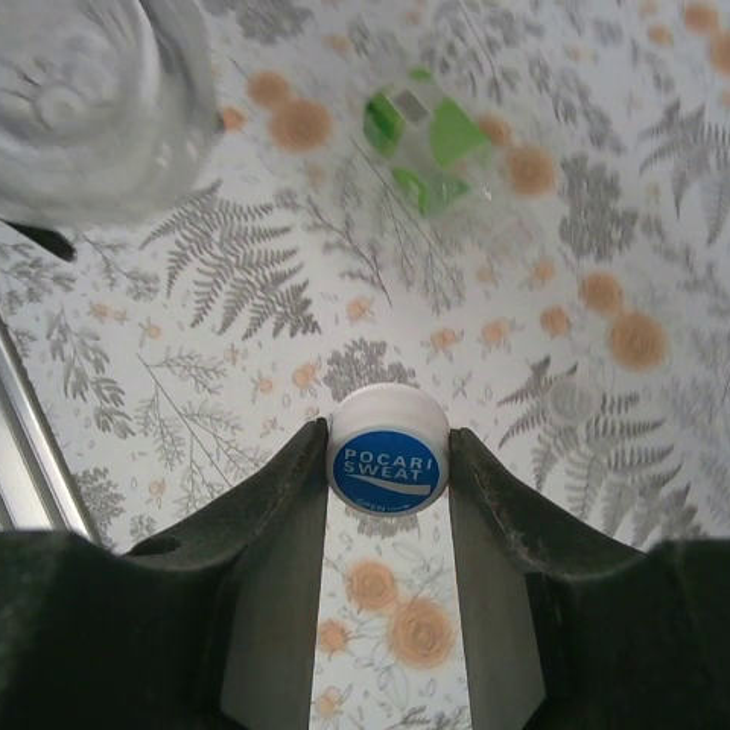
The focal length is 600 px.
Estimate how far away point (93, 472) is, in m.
0.391
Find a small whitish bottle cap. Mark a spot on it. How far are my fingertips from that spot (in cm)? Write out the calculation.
Where the fingertips would meet: at (389, 439), depth ~ 14.9 cm
Small whitish bottle cap: at (388, 426), depth ~ 13.2 cm
Forward = object depth - fingertip depth = 13.2 - 14.9 = -1.7 cm
Right of the fingertips ~ 0.0 cm
Down from the fingertips ~ -0.5 cm
Straight-line distance = sqrt(forward**2 + right**2 + down**2) = sqrt((-1.7)**2 + 0.0**2 + (-0.5)**2) = 1.8 cm
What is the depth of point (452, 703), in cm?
35.5
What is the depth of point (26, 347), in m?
0.412
